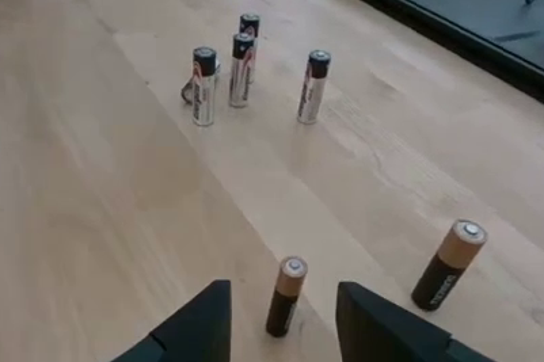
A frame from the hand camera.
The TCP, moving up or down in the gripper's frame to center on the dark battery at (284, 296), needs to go 0.028 meters down.
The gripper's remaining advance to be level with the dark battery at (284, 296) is 0.049 meters.
